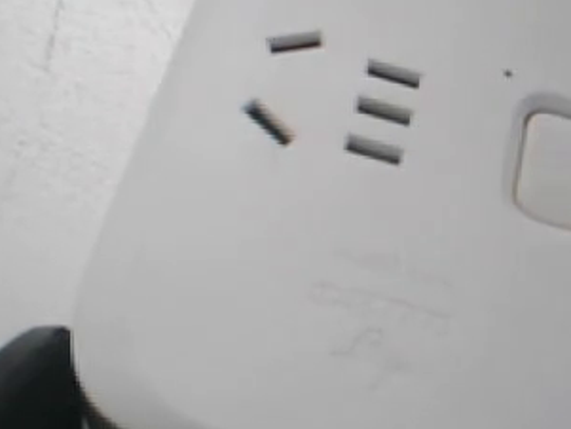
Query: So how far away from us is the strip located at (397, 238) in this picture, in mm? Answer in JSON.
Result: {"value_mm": 105}
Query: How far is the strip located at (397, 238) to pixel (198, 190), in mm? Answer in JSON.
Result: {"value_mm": 23}
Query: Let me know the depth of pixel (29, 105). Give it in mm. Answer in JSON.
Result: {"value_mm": 146}
